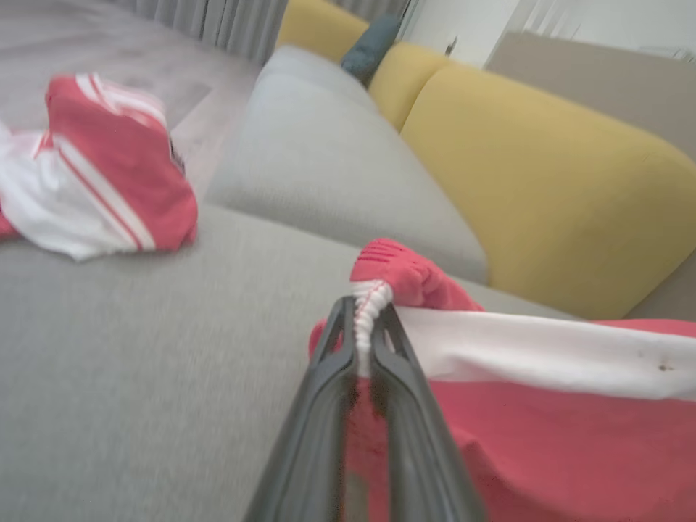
For this image, is the yellow cushion at pixel (549, 182) less than 91 cm away from the camera?
Yes
Estimate how far from the lens pixel (261, 405) is. Report lengths in cm.
22 cm
Tell me how far into the scene pixel (128, 35) sits, measured from the camera. Report lengths in cm.
229 cm
How far does the camera sit from pixel (125, 109)? Report lengths in cm.
28 cm
Tell me the distance between pixel (66, 135) and the yellow cushion at pixel (549, 182). Report lengths in cm.
77 cm
How far is pixel (261, 405) from pixel (560, 188)? Report lengths in cm.
70 cm
